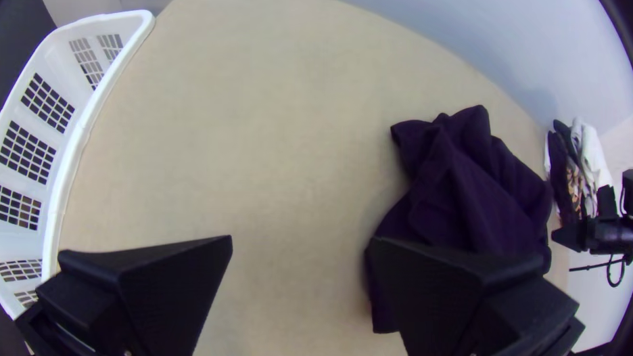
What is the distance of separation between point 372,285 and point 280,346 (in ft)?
0.35

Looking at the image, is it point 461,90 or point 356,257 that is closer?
point 356,257

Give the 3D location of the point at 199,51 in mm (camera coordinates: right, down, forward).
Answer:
(-147, -164, 240)

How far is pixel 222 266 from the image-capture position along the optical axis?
0.304 feet

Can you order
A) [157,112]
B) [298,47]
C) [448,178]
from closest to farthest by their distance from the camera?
[448,178], [157,112], [298,47]

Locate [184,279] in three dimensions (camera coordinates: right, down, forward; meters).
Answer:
(-0.043, 0.033, 0.062)

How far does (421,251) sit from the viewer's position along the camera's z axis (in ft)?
0.23

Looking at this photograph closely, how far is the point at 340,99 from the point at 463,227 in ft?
0.63

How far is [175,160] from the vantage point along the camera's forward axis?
0.20 m

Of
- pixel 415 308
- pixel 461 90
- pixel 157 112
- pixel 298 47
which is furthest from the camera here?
pixel 461 90

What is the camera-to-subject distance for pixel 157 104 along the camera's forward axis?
20.9cm

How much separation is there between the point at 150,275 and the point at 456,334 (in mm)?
86

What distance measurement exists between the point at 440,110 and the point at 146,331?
0.39 meters

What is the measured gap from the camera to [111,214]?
6.50 inches

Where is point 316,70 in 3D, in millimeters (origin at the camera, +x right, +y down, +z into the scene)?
(1, -134, 270)

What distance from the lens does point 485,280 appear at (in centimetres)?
4.2

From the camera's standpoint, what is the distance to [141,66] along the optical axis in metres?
0.22

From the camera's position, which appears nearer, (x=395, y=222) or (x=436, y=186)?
(x=436, y=186)

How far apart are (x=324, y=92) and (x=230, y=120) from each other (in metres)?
0.11

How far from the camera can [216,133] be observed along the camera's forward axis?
0.22 metres

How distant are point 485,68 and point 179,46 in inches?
28.91

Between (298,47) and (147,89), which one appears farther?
(298,47)

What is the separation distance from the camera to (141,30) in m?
0.22
